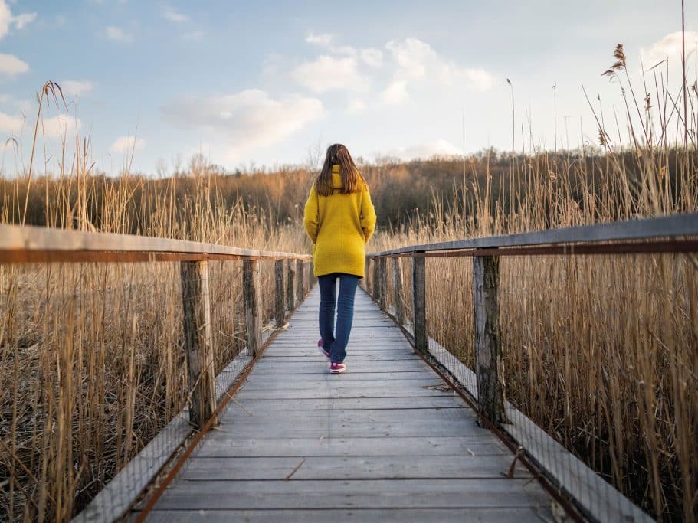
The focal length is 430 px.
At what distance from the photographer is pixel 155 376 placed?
7.82 feet

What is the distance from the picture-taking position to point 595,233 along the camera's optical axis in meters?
1.09

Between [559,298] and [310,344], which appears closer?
[559,298]

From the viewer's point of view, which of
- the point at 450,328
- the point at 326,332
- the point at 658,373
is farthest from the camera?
the point at 450,328

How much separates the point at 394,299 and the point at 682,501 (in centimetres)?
361

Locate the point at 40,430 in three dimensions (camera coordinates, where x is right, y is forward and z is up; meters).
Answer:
(-1.49, 2.08, -0.82)

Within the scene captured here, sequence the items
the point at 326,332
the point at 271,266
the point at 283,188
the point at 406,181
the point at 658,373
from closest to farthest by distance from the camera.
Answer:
the point at 658,373
the point at 326,332
the point at 271,266
the point at 283,188
the point at 406,181

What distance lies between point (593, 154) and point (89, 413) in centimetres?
289

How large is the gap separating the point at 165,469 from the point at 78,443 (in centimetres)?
50

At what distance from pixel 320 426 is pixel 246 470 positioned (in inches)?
18.3

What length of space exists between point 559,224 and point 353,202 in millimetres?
1306

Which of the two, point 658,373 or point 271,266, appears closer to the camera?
point 658,373

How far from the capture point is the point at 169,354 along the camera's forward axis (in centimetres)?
201

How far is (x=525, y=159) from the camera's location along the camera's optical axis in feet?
9.34

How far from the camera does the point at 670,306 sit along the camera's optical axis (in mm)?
1453

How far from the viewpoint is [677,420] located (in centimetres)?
117

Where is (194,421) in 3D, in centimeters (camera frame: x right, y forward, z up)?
(-63, 177, -66)

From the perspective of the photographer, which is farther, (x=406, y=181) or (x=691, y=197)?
(x=406, y=181)

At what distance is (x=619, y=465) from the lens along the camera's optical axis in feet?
5.07

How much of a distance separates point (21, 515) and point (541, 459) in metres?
1.82

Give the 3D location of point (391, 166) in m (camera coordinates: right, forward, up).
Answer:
(2.27, 23.42, 5.13)

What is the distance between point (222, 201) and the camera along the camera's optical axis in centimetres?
422

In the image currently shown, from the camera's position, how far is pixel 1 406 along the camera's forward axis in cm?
230
